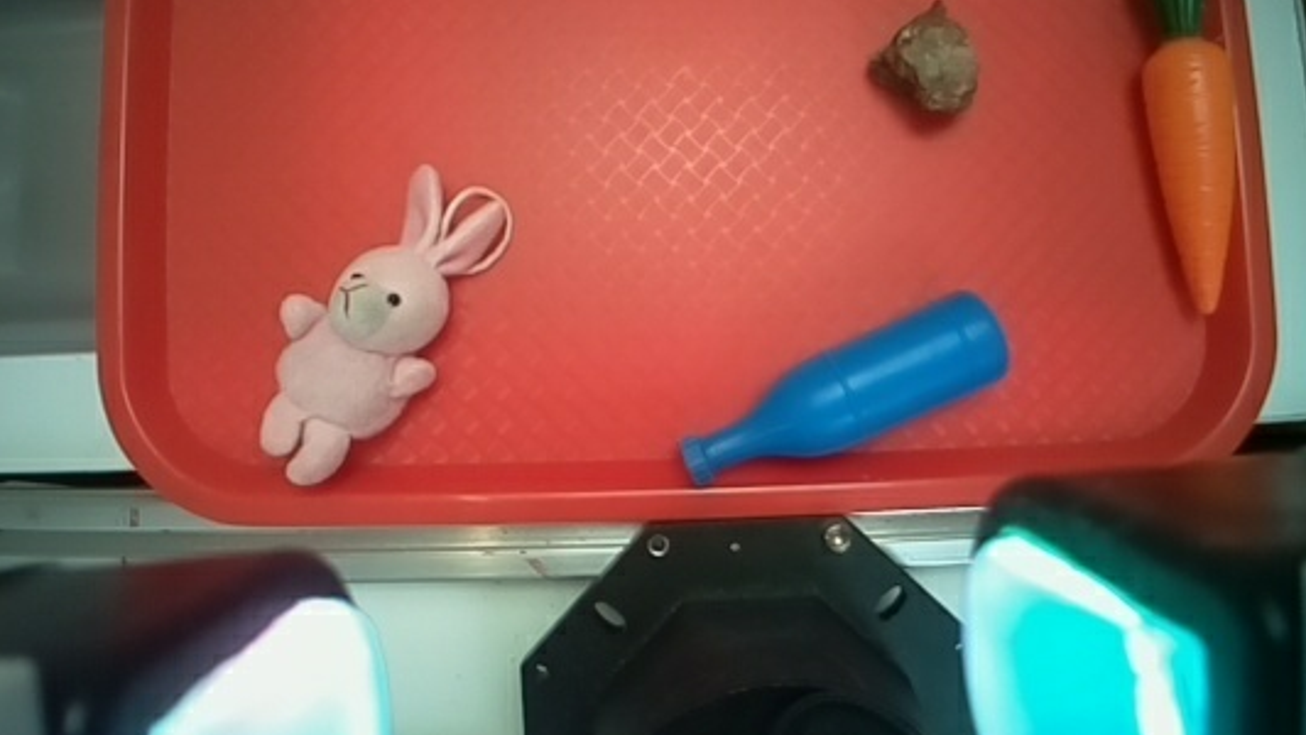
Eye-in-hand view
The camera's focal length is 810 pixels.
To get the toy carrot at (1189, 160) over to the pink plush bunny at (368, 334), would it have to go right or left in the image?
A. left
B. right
A. left

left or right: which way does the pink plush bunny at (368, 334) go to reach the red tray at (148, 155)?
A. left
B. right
A. left

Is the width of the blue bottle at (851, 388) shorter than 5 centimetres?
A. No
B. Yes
B. Yes

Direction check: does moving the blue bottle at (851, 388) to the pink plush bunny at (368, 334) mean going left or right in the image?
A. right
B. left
B. left

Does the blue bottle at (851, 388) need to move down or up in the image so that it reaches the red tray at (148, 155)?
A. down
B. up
B. up

